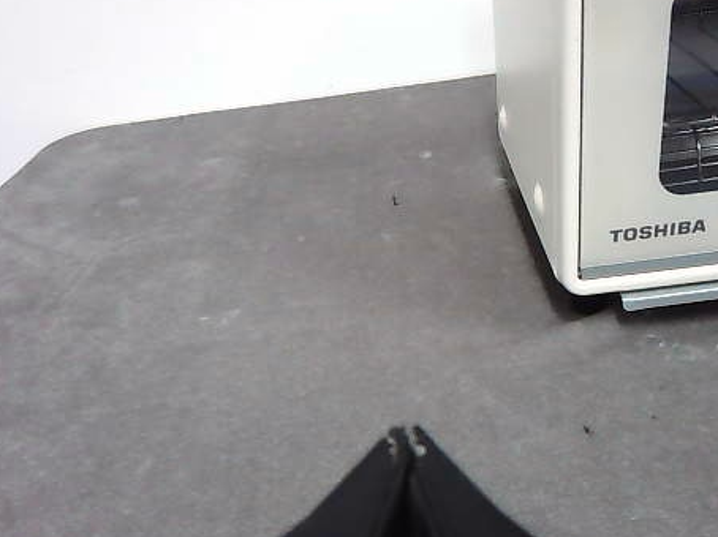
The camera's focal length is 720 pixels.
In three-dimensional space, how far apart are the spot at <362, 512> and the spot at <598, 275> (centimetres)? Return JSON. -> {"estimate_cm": 25.4}
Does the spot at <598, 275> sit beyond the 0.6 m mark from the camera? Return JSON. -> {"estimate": false}
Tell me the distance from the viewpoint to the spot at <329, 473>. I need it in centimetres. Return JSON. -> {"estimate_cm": 29.0}
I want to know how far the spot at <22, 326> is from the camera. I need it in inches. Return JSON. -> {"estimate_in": 17.1}
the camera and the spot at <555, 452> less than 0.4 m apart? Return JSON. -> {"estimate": true}
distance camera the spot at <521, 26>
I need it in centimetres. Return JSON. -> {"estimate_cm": 35.9}
